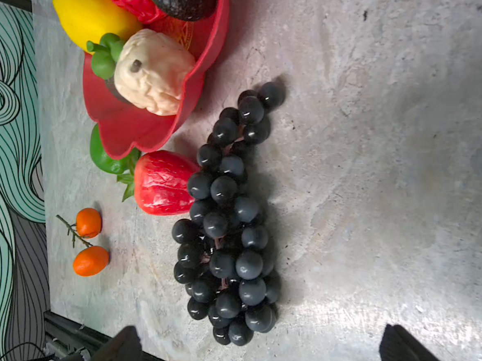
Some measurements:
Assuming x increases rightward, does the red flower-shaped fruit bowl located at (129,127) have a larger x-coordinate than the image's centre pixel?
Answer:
no
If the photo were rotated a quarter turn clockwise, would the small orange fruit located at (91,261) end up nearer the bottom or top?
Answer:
top
